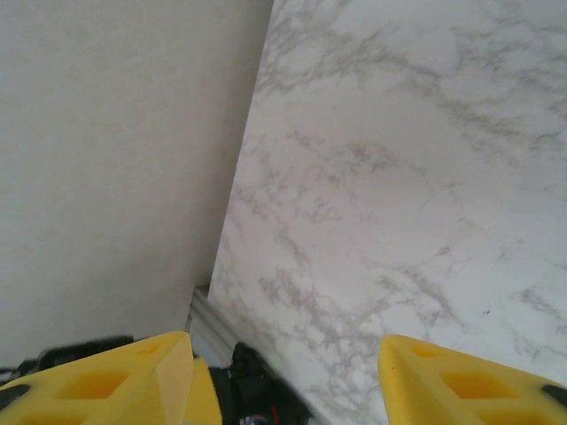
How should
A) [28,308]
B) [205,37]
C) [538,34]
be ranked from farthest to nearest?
[205,37] > [28,308] > [538,34]

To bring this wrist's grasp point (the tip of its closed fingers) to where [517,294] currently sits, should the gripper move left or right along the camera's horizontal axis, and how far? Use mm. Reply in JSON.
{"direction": "right", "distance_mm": 216}

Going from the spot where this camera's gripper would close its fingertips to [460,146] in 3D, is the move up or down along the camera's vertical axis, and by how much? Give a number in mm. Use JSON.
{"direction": "up", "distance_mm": 110}

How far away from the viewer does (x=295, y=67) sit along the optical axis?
1.994 ft

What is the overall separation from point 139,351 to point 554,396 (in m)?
0.081

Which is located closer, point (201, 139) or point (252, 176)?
point (252, 176)

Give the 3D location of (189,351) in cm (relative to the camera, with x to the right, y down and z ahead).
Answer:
(-2.5, 3.6, 9.1)

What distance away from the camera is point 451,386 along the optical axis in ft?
0.229

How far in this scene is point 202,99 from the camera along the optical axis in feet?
2.335

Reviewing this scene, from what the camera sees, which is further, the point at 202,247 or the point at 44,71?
the point at 202,247

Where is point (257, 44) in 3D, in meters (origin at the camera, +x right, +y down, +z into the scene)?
(-0.057, -0.371, 0.757)

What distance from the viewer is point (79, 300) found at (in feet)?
2.159

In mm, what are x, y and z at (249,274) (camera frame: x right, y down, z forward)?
(-64, 110, 652)

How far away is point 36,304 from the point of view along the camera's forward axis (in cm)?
61.4

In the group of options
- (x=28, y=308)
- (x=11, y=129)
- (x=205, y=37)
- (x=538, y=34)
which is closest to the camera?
(x=538, y=34)

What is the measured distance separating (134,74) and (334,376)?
597 mm

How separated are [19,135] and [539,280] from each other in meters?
0.703

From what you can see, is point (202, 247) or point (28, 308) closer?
point (28, 308)

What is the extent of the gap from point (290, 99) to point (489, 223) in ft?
1.278

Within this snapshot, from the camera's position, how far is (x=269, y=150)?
641 mm

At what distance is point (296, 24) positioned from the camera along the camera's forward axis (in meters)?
0.619

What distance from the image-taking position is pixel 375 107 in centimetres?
46.7

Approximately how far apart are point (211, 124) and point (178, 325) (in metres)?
0.465

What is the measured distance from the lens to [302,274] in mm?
542

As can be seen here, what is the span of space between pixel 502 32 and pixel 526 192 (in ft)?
0.551

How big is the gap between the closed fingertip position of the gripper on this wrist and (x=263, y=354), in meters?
0.544

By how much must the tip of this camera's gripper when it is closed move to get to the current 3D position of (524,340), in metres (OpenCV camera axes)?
(0.217, 0.078, 0.219)
